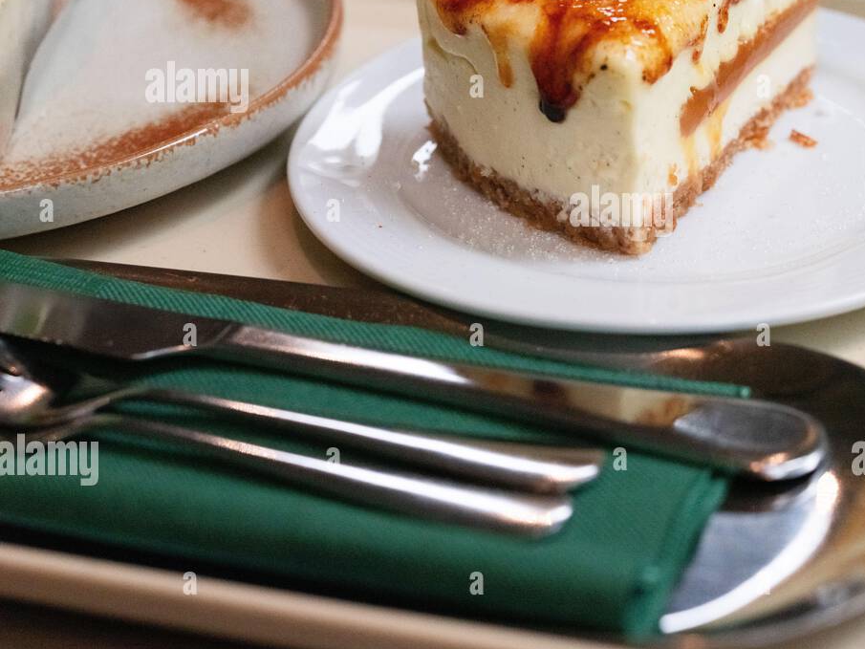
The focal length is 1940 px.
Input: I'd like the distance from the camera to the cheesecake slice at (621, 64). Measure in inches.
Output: about 18 in
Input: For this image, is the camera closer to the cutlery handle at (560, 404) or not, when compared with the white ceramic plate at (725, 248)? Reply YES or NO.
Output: YES
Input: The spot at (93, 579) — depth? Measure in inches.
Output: about 15 in
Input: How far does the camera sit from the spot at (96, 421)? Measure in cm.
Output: about 39 cm
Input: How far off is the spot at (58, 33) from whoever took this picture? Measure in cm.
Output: about 55 cm
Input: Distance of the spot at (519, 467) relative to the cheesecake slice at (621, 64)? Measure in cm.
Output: about 12 cm
